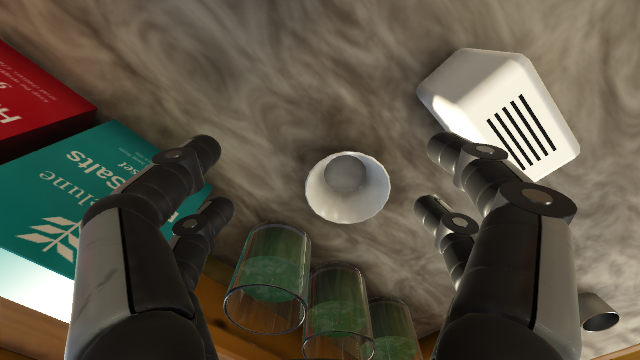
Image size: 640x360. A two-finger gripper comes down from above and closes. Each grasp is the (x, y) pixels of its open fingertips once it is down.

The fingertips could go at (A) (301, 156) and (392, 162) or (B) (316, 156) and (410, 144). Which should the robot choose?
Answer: A

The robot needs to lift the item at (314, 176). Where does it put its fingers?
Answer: [[302, 180], [388, 168]]

